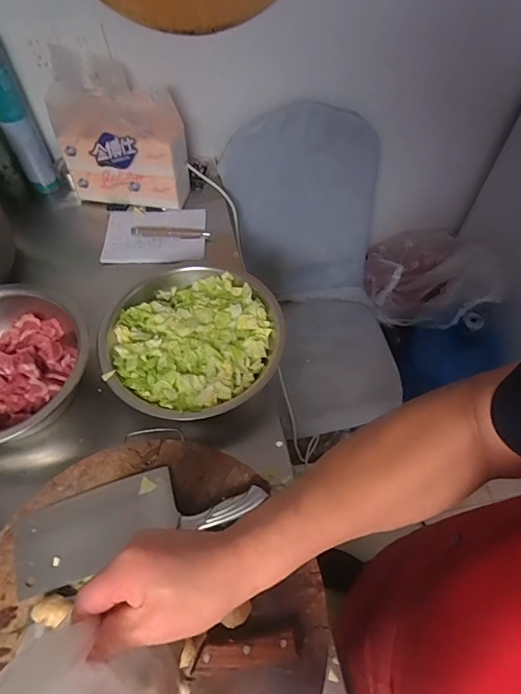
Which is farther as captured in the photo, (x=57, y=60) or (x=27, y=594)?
(x=57, y=60)

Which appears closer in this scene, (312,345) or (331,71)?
(331,71)

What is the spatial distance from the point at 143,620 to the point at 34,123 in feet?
3.26

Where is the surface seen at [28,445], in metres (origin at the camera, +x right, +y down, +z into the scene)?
(-0.385, 0.163, 0.728)

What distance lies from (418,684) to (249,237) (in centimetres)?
107.2

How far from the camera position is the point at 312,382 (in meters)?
1.15

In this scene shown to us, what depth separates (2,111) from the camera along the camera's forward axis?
0.87 meters

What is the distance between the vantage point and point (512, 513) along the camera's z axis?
16.12 inches

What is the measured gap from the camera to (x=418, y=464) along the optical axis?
35.8cm

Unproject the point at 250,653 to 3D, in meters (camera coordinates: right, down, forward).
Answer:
(-0.011, 0.338, 0.485)

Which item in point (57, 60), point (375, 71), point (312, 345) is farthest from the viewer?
point (312, 345)

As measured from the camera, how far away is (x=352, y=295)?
53.21 inches

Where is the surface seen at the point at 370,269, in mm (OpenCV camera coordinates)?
(344, -243, 1373)

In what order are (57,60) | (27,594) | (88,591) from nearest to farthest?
1. (88,591)
2. (27,594)
3. (57,60)

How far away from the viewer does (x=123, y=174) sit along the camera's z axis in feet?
3.04

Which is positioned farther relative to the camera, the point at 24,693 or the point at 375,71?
the point at 375,71

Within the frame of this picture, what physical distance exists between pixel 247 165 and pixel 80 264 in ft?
1.67

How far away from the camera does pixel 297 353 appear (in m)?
1.21

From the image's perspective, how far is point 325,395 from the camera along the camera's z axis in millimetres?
1134

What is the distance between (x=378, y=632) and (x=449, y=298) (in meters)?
0.99

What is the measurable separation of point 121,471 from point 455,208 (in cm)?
127.5

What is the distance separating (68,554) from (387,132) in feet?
3.69

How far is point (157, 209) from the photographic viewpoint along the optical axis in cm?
98.1
